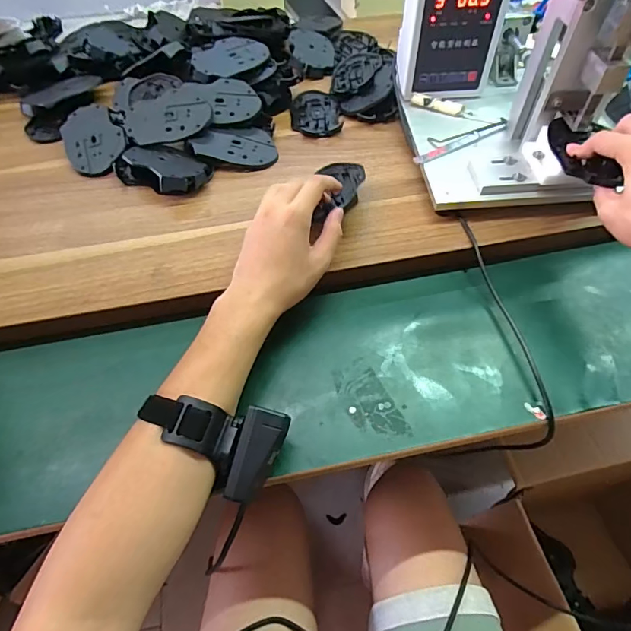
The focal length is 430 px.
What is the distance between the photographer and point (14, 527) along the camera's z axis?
1.093 ft

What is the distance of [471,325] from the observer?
1.413 feet

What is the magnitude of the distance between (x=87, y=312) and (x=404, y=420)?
31.3cm

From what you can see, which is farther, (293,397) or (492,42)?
(492,42)

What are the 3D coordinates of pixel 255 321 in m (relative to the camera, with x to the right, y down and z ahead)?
(-0.050, 0.005, 0.361)

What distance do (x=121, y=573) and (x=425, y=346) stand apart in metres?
0.301

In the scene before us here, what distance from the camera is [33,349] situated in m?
0.413

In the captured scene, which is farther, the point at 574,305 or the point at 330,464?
the point at 574,305

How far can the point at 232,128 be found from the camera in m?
0.559

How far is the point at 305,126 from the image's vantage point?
1.932 feet

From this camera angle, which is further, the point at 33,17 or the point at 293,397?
the point at 33,17

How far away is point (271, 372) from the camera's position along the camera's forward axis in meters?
0.405

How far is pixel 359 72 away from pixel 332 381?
494 millimetres

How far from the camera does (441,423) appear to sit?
1.216 ft

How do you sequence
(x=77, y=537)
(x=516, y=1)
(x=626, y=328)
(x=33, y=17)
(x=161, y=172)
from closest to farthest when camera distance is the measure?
(x=77, y=537) → (x=626, y=328) → (x=161, y=172) → (x=516, y=1) → (x=33, y=17)

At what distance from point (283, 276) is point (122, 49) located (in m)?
0.572

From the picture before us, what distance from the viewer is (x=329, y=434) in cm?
36.8

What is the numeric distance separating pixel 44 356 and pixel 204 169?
27.0 centimetres

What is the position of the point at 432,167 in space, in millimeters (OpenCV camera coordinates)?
(134, -168, 490)

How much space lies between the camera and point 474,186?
468mm

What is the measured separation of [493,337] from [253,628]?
1.197 ft

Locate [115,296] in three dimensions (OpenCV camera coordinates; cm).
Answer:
(-19.5, -1.9, 42.0)

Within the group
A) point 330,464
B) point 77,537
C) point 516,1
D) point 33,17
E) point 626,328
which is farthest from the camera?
point 33,17
